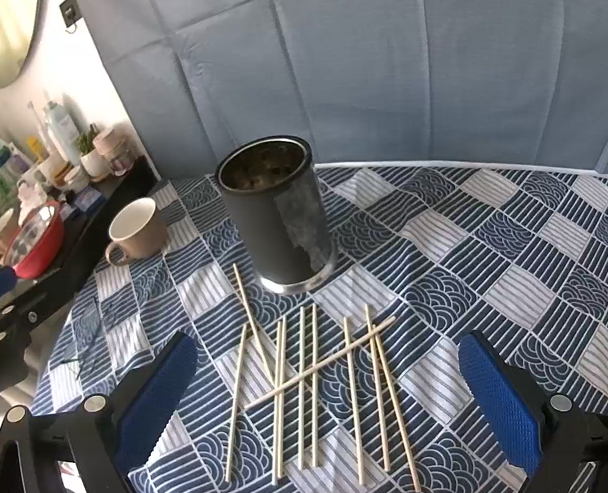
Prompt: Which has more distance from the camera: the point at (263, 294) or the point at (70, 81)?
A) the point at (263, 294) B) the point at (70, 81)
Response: B)

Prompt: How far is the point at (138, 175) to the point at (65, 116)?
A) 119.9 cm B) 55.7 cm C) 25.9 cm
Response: C)

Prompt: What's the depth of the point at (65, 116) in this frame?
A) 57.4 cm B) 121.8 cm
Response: A)

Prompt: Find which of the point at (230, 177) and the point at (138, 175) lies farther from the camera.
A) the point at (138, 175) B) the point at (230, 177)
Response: A)

